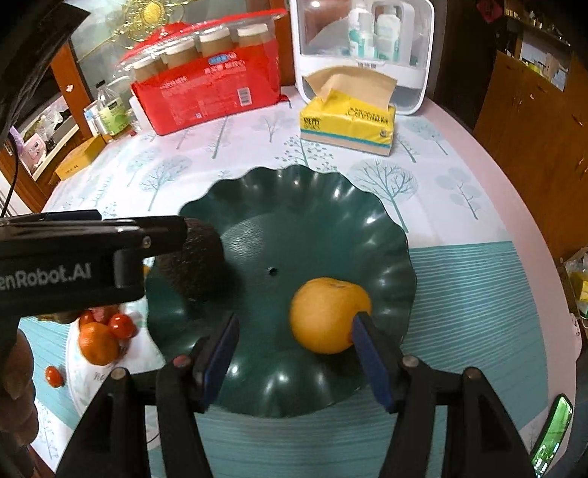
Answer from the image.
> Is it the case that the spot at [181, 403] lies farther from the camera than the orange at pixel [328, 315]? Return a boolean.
false
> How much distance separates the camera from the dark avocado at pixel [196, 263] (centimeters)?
16.4 cm
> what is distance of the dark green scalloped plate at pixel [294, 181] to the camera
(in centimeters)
24.6 cm
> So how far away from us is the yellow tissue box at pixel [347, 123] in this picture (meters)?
0.280 m
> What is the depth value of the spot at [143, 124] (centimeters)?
44.3 cm
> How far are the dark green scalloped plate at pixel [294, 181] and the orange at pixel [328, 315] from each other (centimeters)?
15.8 cm
